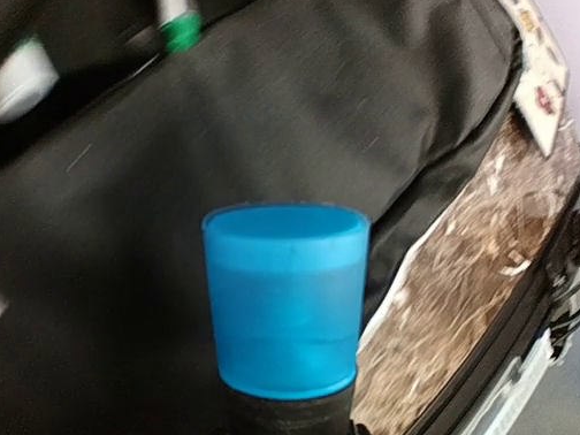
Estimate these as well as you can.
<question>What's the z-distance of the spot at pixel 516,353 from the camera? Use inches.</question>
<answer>Approx. 12.8 inches.</answer>
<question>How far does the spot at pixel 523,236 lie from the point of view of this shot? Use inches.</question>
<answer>Approx. 13.5 inches.</answer>
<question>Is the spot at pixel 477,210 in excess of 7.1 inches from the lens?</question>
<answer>Yes.</answer>
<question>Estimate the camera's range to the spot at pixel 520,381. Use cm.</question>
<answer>Approx. 32.6 centimetres.</answer>
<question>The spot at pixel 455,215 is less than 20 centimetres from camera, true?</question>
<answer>No.</answer>
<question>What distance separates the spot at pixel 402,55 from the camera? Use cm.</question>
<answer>Approx. 16.1 centimetres.</answer>
